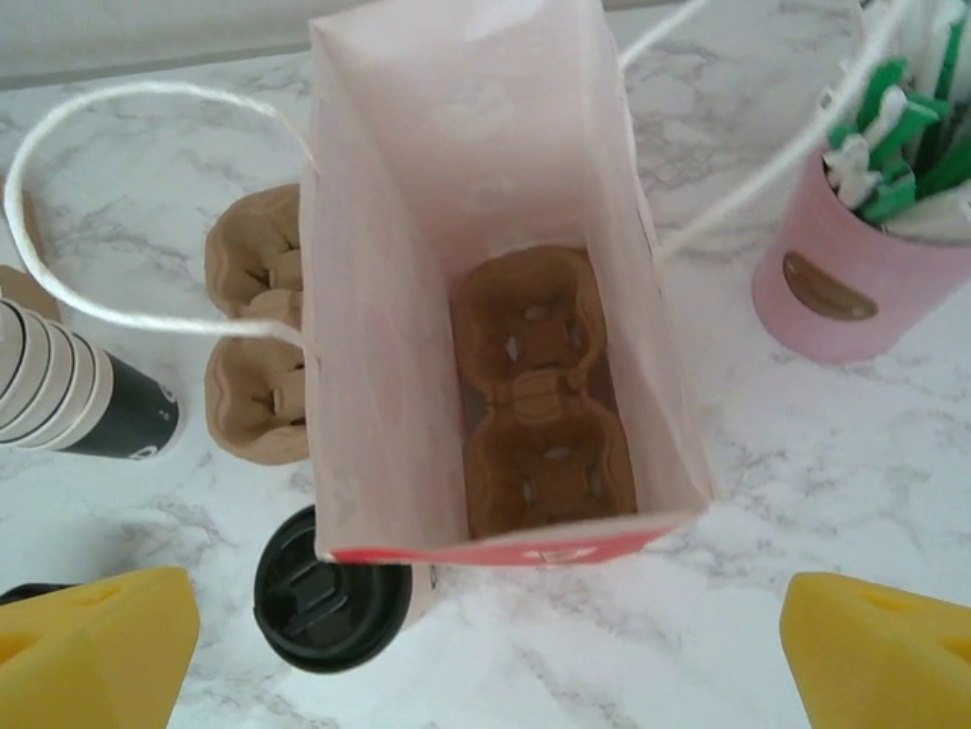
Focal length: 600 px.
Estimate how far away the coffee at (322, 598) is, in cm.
32.5
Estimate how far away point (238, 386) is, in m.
0.43
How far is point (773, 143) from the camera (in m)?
0.47
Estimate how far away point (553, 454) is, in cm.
42.6
